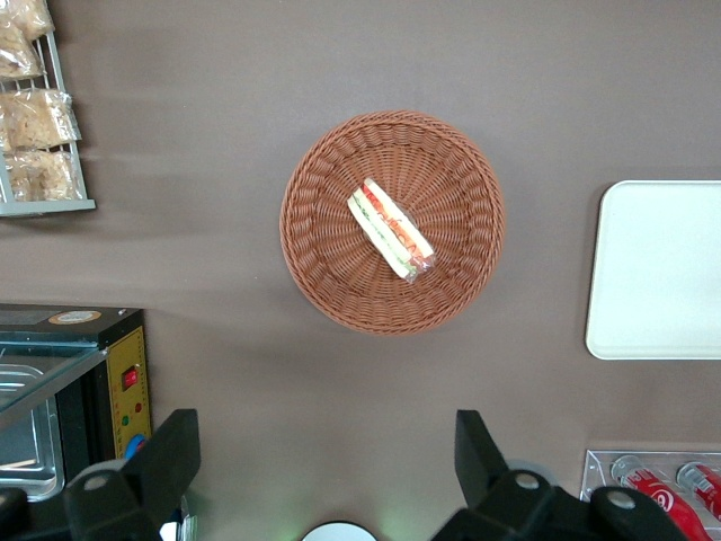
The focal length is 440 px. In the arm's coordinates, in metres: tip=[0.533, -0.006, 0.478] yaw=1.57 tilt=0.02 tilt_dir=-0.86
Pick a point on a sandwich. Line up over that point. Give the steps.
Sandwich: at (391, 230)
Where the gripper would land: (357, 255)
Offset right in the picture ≈ 0.043 m
Offset up in the picture ≈ 0.041 m
Picture right, in the arm's axes = (cos(yaw), sin(yaw)) = (cos(1.57), sin(1.57)) = (0.001, 1.000)
Picture up, in the arm's axes = (-sin(yaw), cos(yaw)) = (-1.000, 0.001)
Move = offset right × picture right + offset up × picture up = 0.043 × (0.001, 1.000) + 0.041 × (-1.000, 0.001) = (-0.041, 0.043) m
New position = tip + move = (0.533, -0.006) + (-0.041, 0.043) = (0.492, 0.037) m
Distance to move = √((-0.041)² + 0.043²) = 0.059 m
Lined up to begin with (within 0.02 m)? 0.059 ≥ 0.02, so no
